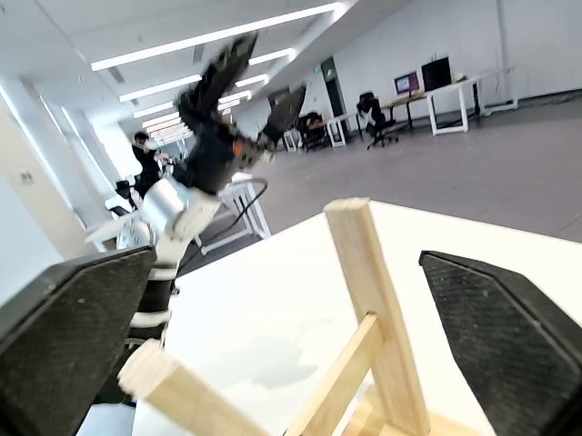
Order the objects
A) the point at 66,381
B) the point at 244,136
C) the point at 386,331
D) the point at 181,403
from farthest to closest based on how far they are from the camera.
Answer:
the point at 244,136 → the point at 386,331 → the point at 181,403 → the point at 66,381

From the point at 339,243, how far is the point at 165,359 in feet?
0.42

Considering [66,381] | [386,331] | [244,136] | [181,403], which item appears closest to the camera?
[66,381]

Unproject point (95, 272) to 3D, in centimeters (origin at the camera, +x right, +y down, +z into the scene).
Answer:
(-4.8, 0.9, 6.8)

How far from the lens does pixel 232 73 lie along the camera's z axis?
257 mm

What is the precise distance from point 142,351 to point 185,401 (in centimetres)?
3.2

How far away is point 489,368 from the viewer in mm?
68

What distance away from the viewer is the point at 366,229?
7.06 inches

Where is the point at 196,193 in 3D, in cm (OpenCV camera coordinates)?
(-9.0, -4.0, 26.8)

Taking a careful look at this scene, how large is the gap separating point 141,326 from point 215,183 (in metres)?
0.17

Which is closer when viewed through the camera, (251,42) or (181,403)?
(181,403)

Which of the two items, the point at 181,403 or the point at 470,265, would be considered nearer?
the point at 470,265

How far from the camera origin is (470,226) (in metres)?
0.55

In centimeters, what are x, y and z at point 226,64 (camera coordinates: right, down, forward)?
(-5.7, -15.5, 25.2)

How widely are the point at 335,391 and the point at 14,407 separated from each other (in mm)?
156

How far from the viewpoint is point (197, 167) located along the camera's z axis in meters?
0.26

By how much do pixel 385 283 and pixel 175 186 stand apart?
0.703 feet

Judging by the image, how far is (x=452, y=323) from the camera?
0.269 ft

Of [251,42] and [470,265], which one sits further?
[251,42]

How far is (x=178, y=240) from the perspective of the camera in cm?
28.9

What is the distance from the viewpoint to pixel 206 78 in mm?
259

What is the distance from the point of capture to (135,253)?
84 mm

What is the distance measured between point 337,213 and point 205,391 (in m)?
0.13
